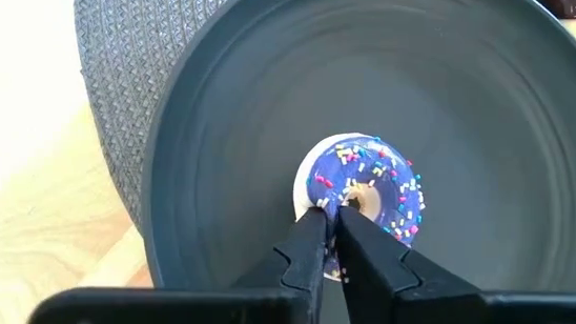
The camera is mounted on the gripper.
Q: Pick the farther one: the purple sprinkled donut @ (365,186) or the dark plate @ (486,119).
A: the dark plate
Q: Give me the depth of the point at (413,68).
A: 6.0 inches
Q: Camera-to-point at (489,156) range?
A: 6.0 inches
Q: From where this photo was taken, how far away is the point at (5,144)?
A: 5.2 inches
Q: From where this photo was taken, how far away is the point at (495,2)?
A: 5.9 inches
Q: Which of the point at (335,233) and the point at (349,122) is the camera farther from?
A: the point at (349,122)
Q: how far between the purple sprinkled donut @ (365,186) and the dark plate @ (486,119)
A: 3.4 inches
Q: The point at (100,17) is how far from the camera?
A: 5.7 inches
